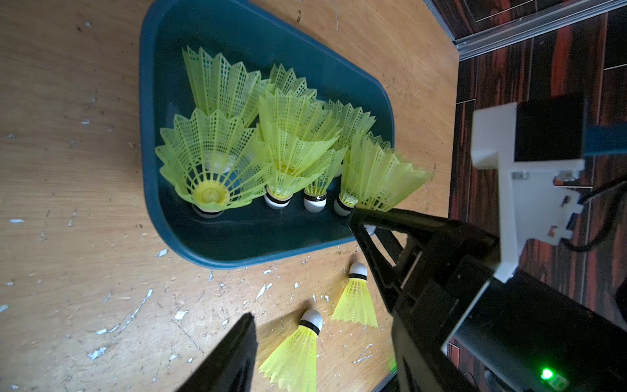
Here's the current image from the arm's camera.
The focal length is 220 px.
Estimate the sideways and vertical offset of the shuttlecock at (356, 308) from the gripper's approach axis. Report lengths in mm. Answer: 49 millimeters to the right; 165 millimeters down
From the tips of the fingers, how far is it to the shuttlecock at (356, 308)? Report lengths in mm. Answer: Around 219 millimeters
